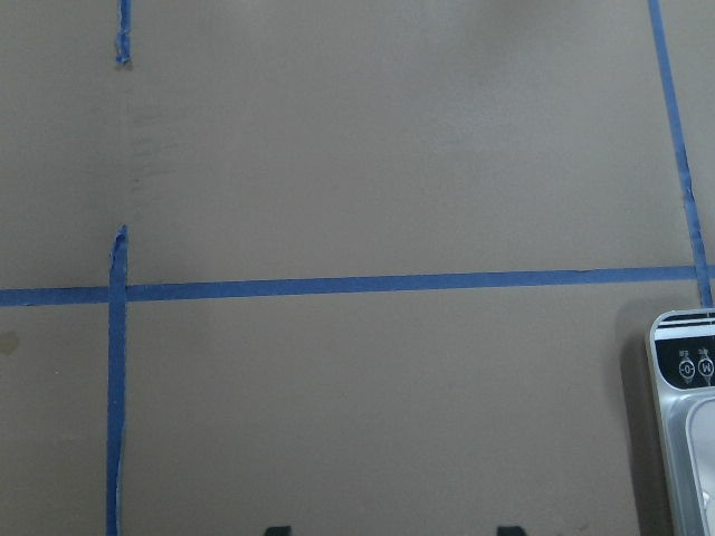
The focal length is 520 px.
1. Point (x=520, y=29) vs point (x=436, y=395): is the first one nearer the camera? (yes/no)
No
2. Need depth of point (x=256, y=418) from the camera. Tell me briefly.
Maybe 31.3 cm.
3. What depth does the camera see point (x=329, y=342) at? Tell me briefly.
Approximately 32.8 cm.
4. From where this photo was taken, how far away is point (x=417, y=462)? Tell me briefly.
Roughly 32.4 cm from the viewpoint.
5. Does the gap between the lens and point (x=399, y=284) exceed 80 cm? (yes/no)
No
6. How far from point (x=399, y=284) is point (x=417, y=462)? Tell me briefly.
~11.3 cm
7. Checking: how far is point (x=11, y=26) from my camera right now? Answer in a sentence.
It's about 32.9 cm away.
